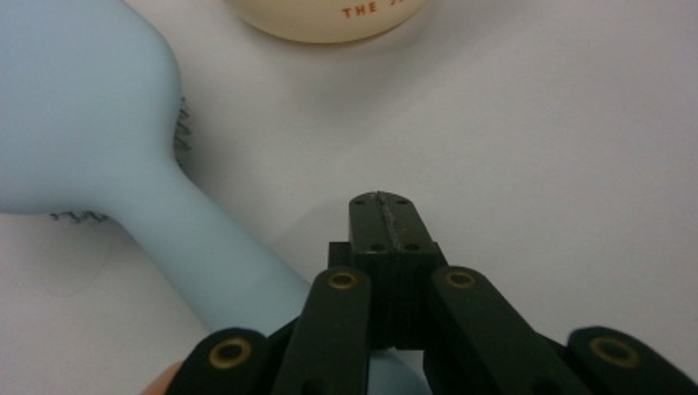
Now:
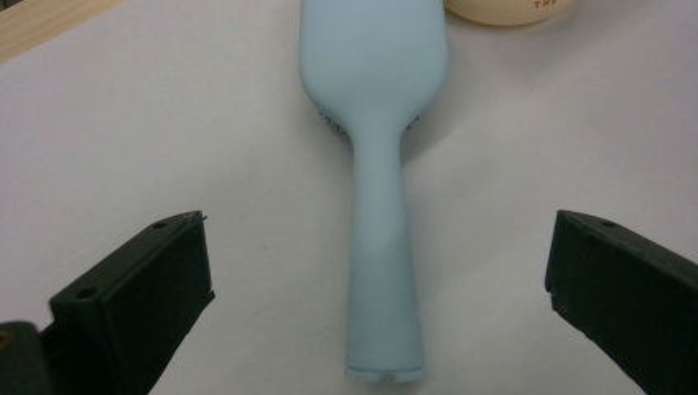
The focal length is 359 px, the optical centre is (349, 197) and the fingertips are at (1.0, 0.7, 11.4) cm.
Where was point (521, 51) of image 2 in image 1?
[350, 77]
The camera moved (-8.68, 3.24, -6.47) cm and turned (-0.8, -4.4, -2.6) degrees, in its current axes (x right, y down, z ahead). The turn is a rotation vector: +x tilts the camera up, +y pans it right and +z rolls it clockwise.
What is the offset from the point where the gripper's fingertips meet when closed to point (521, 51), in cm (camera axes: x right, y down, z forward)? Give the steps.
In image 1: (350, 77)
Lens distortion: small
With the camera's turn undone = (350, 77) rotated by (0.8, 4.4, 2.6) degrees = (383, 72)
Disparity in x = 383 - 521 = -138 px
Pixels from centre = 383 - 349 = 34 px
Depth = (focal length * move right - pixels from centre * move ahead) / disparity = (359 * (-8.68) - 34 * (-6.47)) / (-138) = (-3116.12 - (-219.98)) / (-138) = -2896.14 / (-138) = 21.0 cm
Right of the camera: about 10.2 cm
Down from the camera: about -8.6 cm
From the fingertips = (right, down, depth) - fingertips = (10.2, -8.6, 21.0) - (1.0, 0.7, 11.4) = (9.2, -9.3, 9.6) cm
Is that point where the fingertips would close? no
